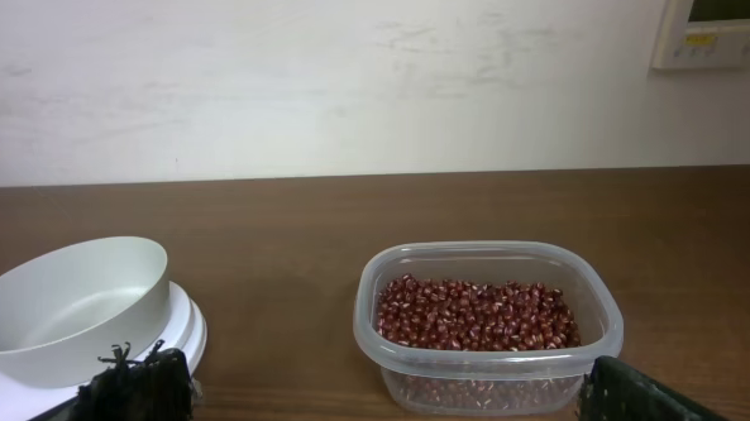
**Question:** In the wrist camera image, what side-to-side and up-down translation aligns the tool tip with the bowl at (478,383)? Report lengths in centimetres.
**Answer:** right by 4.8 centimeters, down by 10.7 centimeters

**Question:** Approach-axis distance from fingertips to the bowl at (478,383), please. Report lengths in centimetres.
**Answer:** 10.1 centimeters

